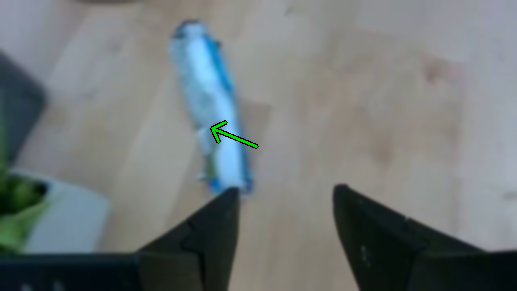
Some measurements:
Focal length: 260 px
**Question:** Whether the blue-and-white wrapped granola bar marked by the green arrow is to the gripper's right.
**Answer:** no

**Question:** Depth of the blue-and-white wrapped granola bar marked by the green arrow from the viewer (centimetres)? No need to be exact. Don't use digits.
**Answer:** eighteen centimetres

